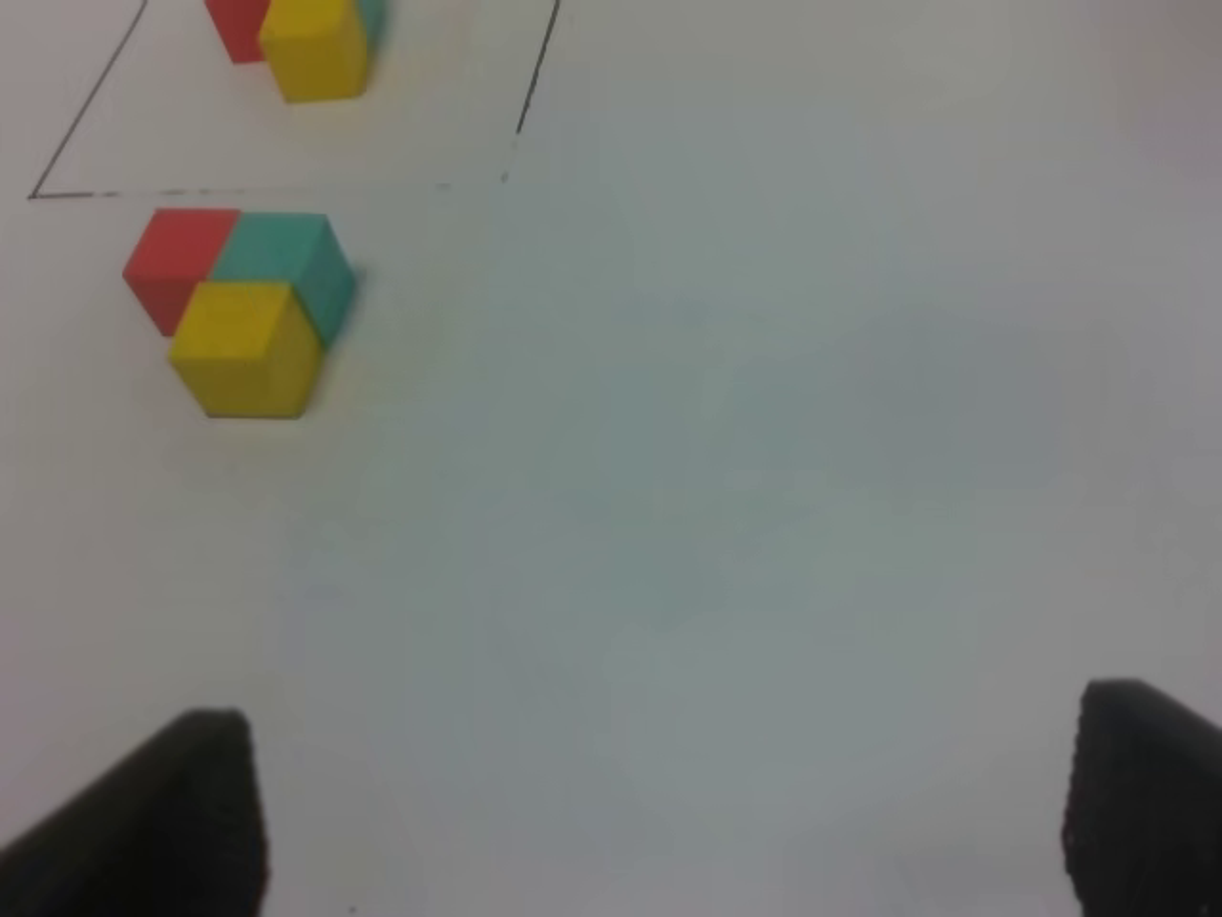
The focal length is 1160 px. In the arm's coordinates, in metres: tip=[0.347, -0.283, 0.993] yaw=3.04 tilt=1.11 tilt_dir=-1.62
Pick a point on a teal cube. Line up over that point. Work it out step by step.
Teal cube: pixel (273, 247)
Going straight down, the gripper lands: below the picture
Gap right in the picture ≈ -0.138 m
Gap up in the picture ≈ 0.298 m
Picture right, in the arm's axes = (cos(yaw), sin(yaw)) = (cos(3.04), sin(3.04)) = (-0.995, 0.101)
Picture up, in the arm's axes = (-sin(yaw), cos(yaw)) = (-0.101, -0.995)
Move = gap right × picture right + gap up × picture up = -0.138 × (-0.995, 0.101) + 0.298 × (-0.101, -0.995) = (0.107, -0.310) m
Goal = tip + move = (0.347, -0.283) + (0.107, -0.310) = (0.454, -0.593) m
Length of the move = √(0.107² + (-0.310)²) = 0.328 m
Lined up already (within 0.02 m)? 0.328 ≥ 0.02, so no
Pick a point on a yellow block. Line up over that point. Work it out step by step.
Yellow block: pixel (243, 352)
Going straight down, the gripper lands: below the picture
Gap right in the picture ≈ -0.142 m
Gap up in the picture ≈ 0.247 m
Picture right, in the arm's axes = (cos(yaw), sin(yaw)) = (cos(3.04), sin(3.04)) = (-0.995, 0.101)
Picture up, in the arm's axes = (-sin(yaw), cos(yaw)) = (-0.101, -0.995)
Move = gap right × picture right + gap up × picture up = -0.142 × (-0.995, 0.101) + 0.247 × (-0.101, -0.995) = (0.116, -0.260) m
Goal = tip + move = (0.347, -0.283) + (0.116, -0.260) = (0.463, -0.543) m
Length of the move = √(0.116² + (-0.260)²) = 0.285 m
Lined up already (within 0.02 m)? 0.285 ≥ 0.02, so no
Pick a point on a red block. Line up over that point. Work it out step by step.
Red block: pixel (180, 247)
Going straight down, the gripper lands: below the picture
Gap right in the picture ≈ -0.175 m
Gap up in the picture ≈ 0.303 m
Picture right, in the arm's axes = (cos(yaw), sin(yaw)) = (cos(3.04), sin(3.04)) = (-0.995, 0.101)
Picture up, in the arm's axes = (-sin(yaw), cos(yaw)) = (-0.101, -0.995)
Move = gap right × picture right + gap up × picture up = -0.175 × (-0.995, 0.101) + 0.303 × (-0.101, -0.995) = (0.144, -0.319) m
Goal = tip + move = (0.347, -0.283) + (0.144, -0.319) = (0.491, -0.602) m
Length of the move = √(0.144² + (-0.319)²) = 0.350 m
Lined up already (within 0.02 m)? 0.350 ≥ 0.02, so no
